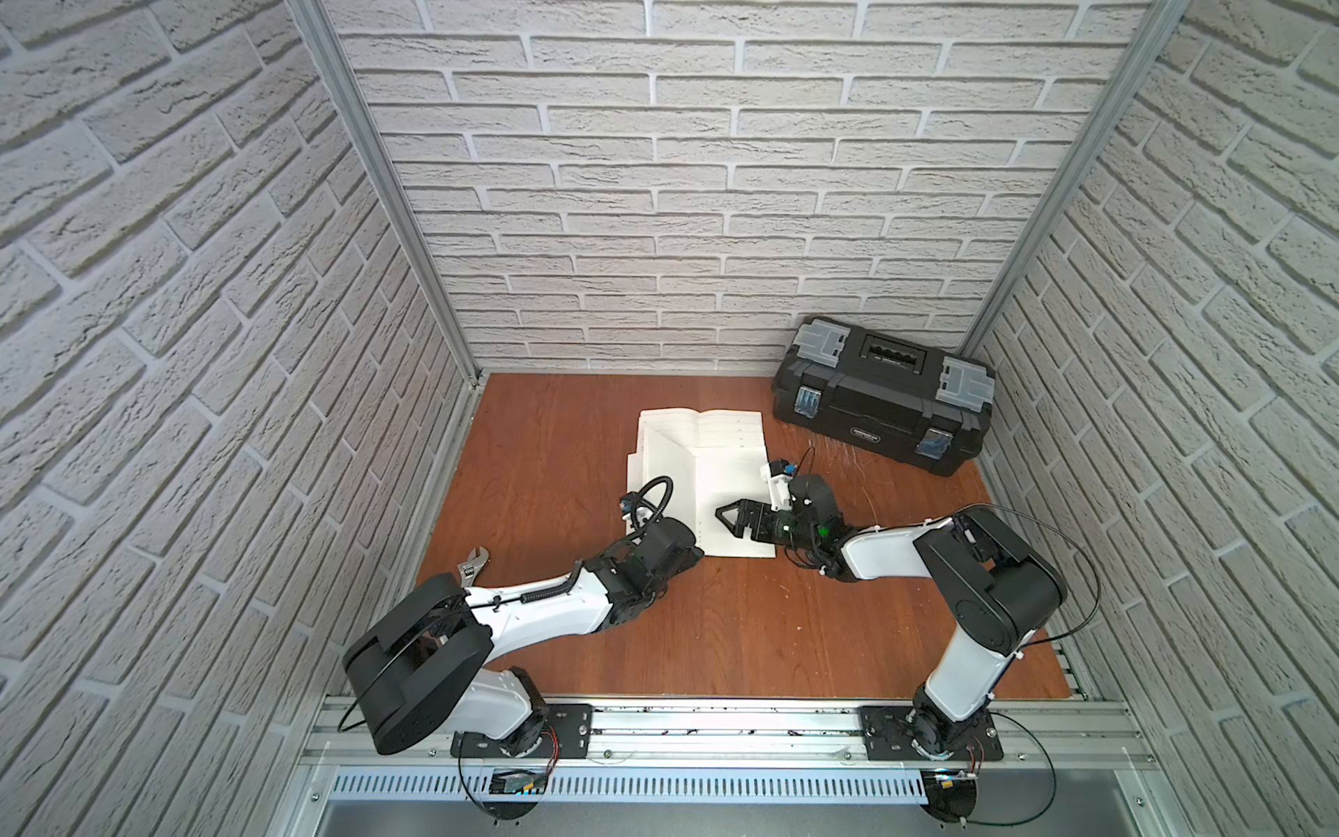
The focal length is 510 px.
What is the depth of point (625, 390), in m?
1.205
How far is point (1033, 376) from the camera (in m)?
0.986
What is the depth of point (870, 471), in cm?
106.2
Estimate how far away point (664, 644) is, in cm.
83.9
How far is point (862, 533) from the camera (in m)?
0.700
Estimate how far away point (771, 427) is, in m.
1.136
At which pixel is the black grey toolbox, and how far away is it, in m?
(921, 408), 0.946 m
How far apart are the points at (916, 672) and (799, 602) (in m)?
0.207
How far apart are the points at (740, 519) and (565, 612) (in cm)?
37.4
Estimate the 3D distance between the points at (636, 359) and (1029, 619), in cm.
95.0
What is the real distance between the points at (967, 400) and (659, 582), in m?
0.672
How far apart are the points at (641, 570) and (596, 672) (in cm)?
26.8
